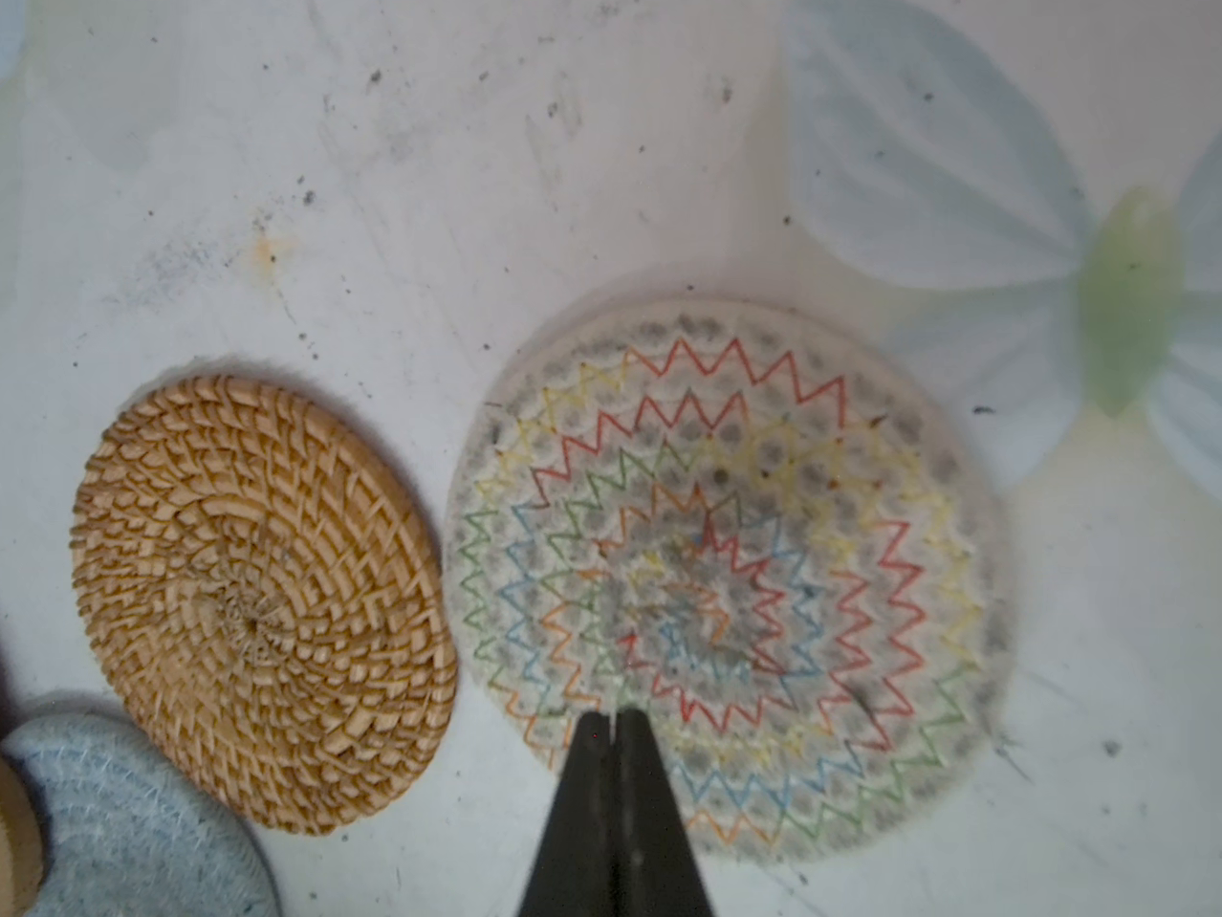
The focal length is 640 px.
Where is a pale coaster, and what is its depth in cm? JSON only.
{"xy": [724, 568], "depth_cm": 12.6}
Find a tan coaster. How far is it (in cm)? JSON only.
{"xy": [262, 600], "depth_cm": 15.6}
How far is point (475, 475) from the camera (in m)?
0.137
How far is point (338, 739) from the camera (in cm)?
15.7
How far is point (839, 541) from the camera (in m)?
0.120
